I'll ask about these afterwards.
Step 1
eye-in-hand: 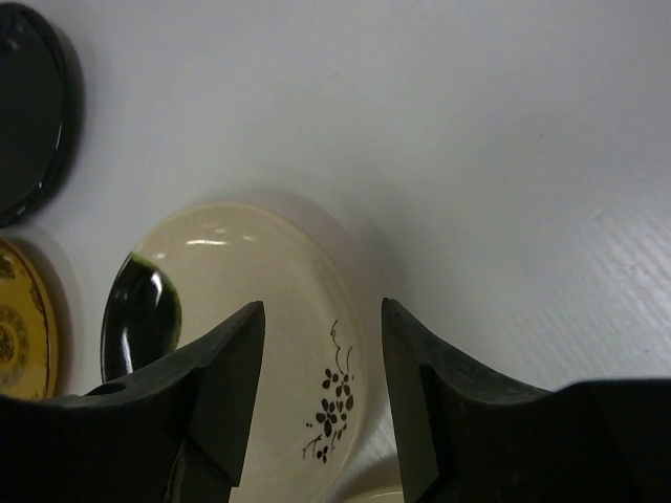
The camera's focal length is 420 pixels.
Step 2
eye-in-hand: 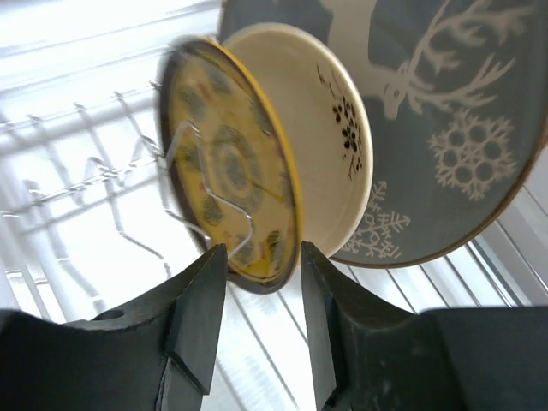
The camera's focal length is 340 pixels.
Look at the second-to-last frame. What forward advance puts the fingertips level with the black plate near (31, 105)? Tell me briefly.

About 16.8 cm, forward only.

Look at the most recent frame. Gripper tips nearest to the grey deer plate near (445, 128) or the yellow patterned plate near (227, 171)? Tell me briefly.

the yellow patterned plate

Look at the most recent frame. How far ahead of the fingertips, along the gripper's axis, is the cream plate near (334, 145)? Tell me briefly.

About 6.5 cm.

